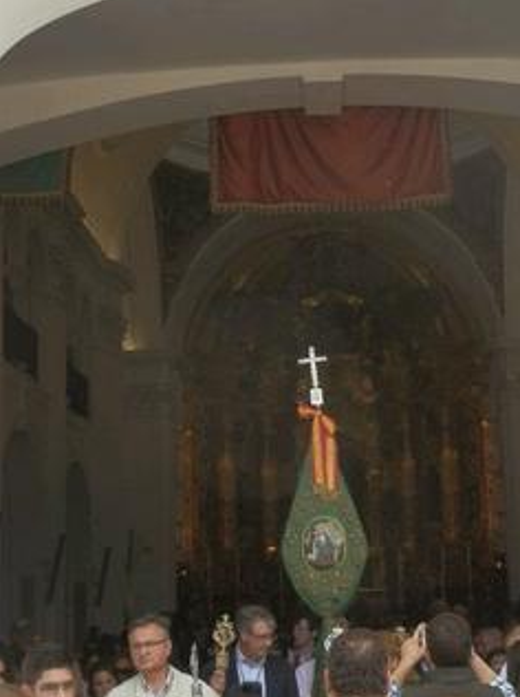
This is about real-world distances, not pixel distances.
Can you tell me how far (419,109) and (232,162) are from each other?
1.47m

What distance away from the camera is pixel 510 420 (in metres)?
22.5

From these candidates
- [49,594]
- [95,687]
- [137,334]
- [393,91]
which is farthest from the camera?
[137,334]

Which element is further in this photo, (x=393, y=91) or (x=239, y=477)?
(x=239, y=477)

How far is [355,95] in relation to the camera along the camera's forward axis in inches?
431

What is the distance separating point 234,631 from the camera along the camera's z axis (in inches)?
345

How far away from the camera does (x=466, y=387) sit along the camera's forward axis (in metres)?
24.0

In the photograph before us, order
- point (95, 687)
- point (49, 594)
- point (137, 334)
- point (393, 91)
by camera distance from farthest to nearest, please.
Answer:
1. point (137, 334)
2. point (49, 594)
3. point (393, 91)
4. point (95, 687)

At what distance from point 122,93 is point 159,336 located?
12.9 m

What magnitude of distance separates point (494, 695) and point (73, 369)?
46.8 feet

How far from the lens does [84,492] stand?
20.2 m

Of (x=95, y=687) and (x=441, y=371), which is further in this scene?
(x=441, y=371)

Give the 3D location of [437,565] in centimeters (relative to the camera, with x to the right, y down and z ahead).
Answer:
(278, 340, 2420)

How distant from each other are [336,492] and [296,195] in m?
3.37

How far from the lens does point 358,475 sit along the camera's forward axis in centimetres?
2515

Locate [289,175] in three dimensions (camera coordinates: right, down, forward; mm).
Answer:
(225, -1309, 11588)

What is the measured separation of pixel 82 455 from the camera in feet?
65.4

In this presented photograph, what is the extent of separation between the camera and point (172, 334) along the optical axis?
76.9ft

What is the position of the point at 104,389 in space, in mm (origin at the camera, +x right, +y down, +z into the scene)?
(-2151, 562, 21381)

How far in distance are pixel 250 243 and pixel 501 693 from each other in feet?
63.3

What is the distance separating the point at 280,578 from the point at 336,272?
5.08 m

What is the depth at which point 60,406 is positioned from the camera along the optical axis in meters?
18.4

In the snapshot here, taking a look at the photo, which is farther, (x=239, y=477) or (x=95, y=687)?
(x=239, y=477)
